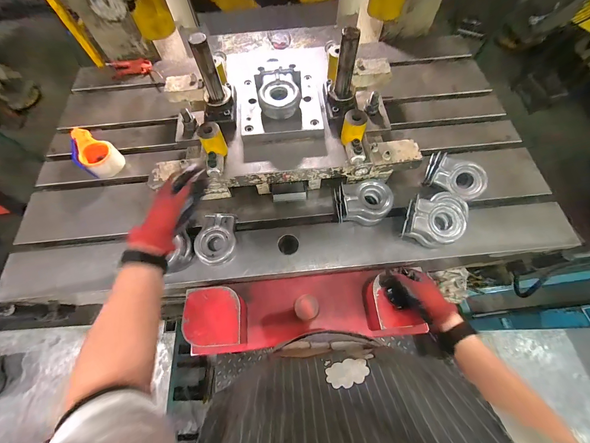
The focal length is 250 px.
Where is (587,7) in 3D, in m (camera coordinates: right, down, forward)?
(1.945, -1.422, 1.665)

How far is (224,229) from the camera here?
610mm

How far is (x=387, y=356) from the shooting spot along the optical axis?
0.876 feet

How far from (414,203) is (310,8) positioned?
16.75 inches

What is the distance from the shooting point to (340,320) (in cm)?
60.9

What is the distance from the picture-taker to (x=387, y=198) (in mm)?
601

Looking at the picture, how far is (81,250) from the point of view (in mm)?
684

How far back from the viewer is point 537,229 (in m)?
0.626

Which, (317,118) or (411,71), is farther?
(411,71)

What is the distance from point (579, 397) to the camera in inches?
32.21

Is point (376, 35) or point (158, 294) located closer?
point (158, 294)

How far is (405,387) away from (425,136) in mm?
726

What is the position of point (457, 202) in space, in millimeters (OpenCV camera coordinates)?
(388, -44, 597)

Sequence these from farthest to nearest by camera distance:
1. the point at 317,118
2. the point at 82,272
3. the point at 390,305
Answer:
1. the point at 82,272
2. the point at 317,118
3. the point at 390,305

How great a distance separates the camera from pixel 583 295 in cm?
109.0

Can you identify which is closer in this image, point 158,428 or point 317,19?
point 158,428

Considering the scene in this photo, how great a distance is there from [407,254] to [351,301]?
17.8cm

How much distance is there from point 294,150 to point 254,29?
0.946 feet

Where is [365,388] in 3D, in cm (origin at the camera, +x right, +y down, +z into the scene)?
(6.7, 15.8, 23.7)

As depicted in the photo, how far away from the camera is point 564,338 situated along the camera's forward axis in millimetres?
867

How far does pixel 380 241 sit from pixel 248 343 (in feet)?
1.307

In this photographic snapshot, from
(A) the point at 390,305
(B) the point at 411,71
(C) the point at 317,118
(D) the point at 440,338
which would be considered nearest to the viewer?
(D) the point at 440,338

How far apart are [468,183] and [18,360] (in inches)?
63.40
